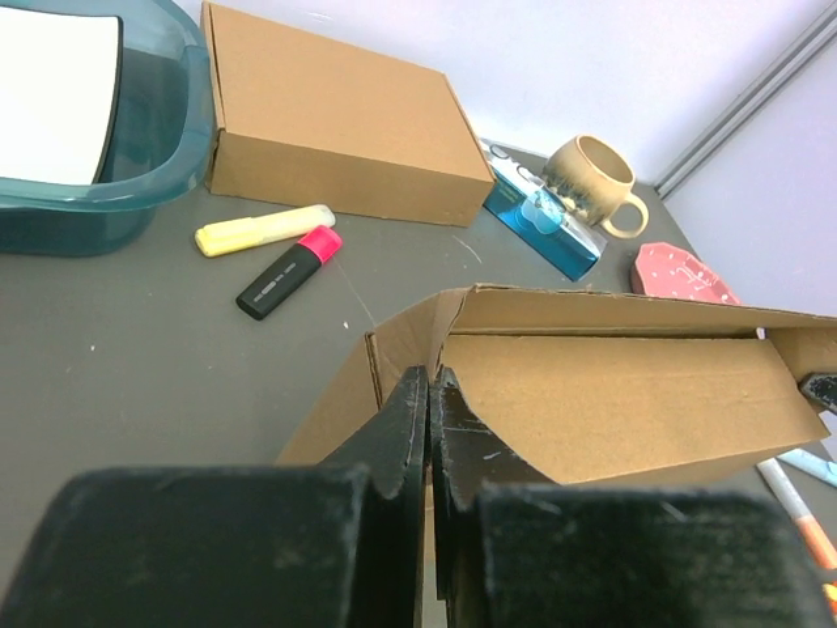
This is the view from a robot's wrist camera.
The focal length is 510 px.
If this photo were printed and then turned round through a full circle, which side would the paper box at <617, 389> be on, left or right?
Right.
After exchanging the two side halves of this picture, would the right half contain the part of the paper box at <617, 389>?
No.
